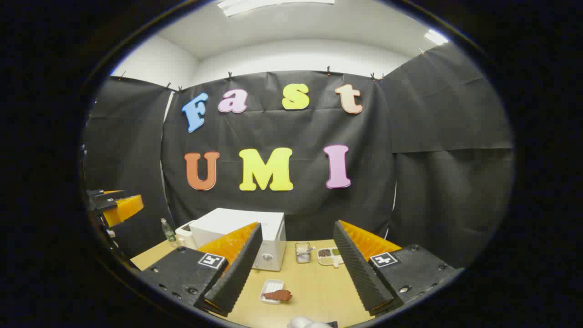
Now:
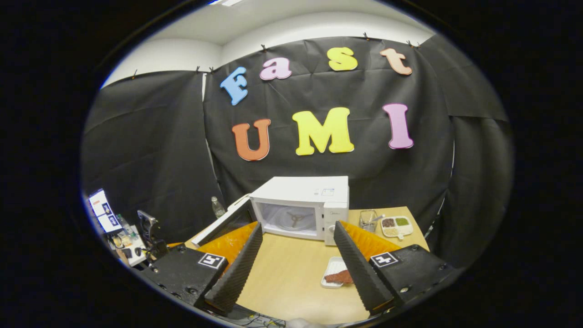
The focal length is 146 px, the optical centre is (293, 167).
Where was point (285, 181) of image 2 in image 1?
[228, 212]
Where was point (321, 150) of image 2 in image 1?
[263, 187]
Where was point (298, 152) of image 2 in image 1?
[241, 187]
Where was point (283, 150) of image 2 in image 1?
[228, 183]
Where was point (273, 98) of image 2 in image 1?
[225, 131]
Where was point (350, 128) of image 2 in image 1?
[291, 168]
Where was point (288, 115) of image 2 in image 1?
[235, 151]
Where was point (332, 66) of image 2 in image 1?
[284, 104]
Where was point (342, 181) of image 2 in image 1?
[279, 217]
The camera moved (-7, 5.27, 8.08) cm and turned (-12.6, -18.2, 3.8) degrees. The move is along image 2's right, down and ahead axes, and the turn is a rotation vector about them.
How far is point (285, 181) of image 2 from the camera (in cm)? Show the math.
In image 1: (228, 212)
Lens distortion: too large to triangulate
Estimated depth ~ 74.6 cm
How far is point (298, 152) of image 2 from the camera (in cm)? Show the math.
In image 1: (241, 187)
Lens distortion: small
Without the rotation = (241, 187) rotated by (12.6, 18.2, -3.8) degrees = (290, 156)
Parallax in x = 290 - 298 = -8 px, too small to triangulate
Estimated depth ~ 92.3 cm
